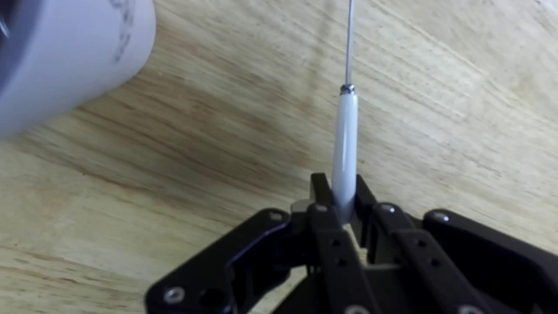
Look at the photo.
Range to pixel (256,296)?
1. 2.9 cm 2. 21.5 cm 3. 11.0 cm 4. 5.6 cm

3

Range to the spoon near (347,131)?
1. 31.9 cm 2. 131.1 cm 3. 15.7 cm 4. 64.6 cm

3

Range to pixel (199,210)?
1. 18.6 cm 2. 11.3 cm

1

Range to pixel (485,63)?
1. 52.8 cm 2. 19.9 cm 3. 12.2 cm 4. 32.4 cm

2

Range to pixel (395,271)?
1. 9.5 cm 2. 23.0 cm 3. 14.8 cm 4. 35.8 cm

1

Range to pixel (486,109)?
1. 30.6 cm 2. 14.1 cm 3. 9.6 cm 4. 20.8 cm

4

